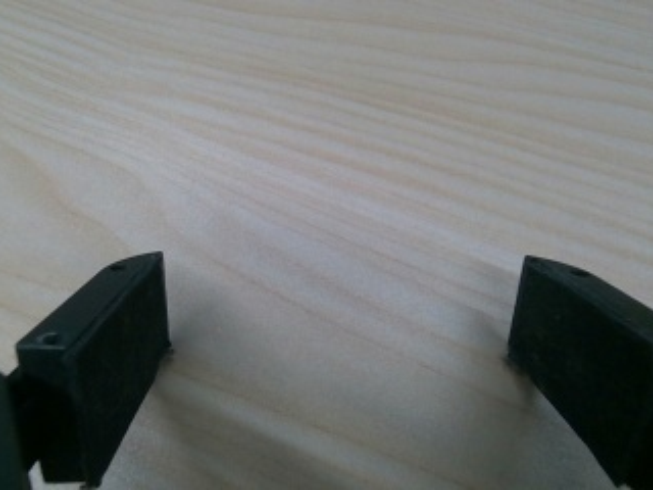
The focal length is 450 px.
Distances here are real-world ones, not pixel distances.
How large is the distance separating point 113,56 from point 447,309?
5.31 inches

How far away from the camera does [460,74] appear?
0.493 ft

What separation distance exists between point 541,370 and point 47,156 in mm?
136

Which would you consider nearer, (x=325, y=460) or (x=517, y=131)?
(x=325, y=460)

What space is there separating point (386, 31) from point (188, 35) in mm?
70

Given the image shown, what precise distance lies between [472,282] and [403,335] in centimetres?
2.3

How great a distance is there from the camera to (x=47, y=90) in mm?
136

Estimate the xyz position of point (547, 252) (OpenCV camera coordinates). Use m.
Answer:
(0.057, 0.002, 0.118)

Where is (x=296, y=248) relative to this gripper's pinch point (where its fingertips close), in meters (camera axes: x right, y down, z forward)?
(-0.008, -0.006, 0.001)

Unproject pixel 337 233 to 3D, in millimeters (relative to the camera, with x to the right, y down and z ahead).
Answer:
(3, -3, 117)

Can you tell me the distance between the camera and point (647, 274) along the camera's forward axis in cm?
11.7

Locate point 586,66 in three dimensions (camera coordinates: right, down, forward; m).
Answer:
(0.088, -0.060, 0.155)

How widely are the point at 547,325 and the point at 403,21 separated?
0.127m

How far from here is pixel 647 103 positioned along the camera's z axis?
0.148 m

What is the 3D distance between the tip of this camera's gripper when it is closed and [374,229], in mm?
17

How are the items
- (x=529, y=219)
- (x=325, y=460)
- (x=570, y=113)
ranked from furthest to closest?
(x=570, y=113)
(x=529, y=219)
(x=325, y=460)

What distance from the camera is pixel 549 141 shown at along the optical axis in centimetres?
13.7

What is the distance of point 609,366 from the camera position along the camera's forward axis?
6.8 centimetres

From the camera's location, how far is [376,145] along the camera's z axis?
0.133 metres

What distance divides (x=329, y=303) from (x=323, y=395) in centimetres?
2.1

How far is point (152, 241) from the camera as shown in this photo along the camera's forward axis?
11.2 cm

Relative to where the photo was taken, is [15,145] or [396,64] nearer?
[15,145]

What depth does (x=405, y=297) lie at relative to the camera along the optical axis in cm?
10.9

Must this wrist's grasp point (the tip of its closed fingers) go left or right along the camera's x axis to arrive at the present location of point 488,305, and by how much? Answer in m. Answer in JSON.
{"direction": "right", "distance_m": 0.038}

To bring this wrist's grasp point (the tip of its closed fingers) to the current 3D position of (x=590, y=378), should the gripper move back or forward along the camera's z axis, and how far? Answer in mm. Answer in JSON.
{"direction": "back", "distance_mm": 41}

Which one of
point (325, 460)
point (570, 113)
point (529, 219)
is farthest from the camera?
point (570, 113)

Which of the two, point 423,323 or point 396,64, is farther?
point 396,64
